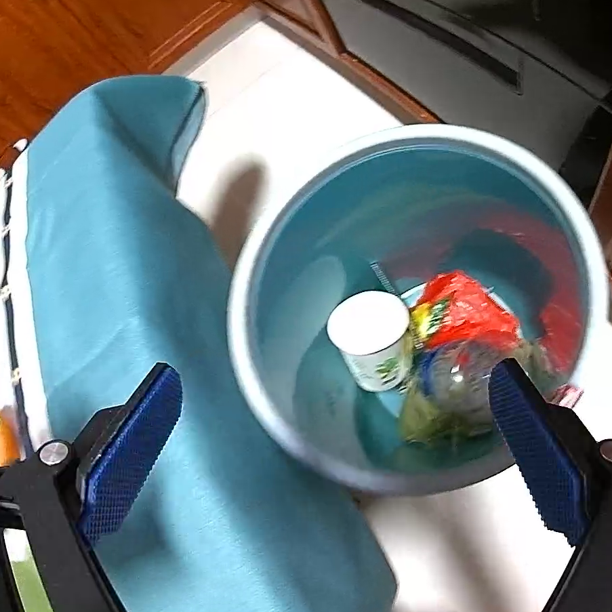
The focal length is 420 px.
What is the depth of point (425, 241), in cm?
39.0
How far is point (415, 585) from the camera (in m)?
0.50
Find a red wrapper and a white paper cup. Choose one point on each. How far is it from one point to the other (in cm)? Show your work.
Red wrapper: at (466, 310), depth ≈ 37.3 cm
White paper cup: at (371, 333), depth ≈ 35.8 cm
Offset in the image plane ≈ 9.3 cm
Depth offset = 37.3 - 35.8 = 1.5 cm
Distance = √(offset in the image plane² + depth offset²) = √(9.3² + 1.5²) = 9.4 cm
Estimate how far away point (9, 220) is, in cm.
35.1
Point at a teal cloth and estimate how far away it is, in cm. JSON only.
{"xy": [124, 252], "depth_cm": 25.9}
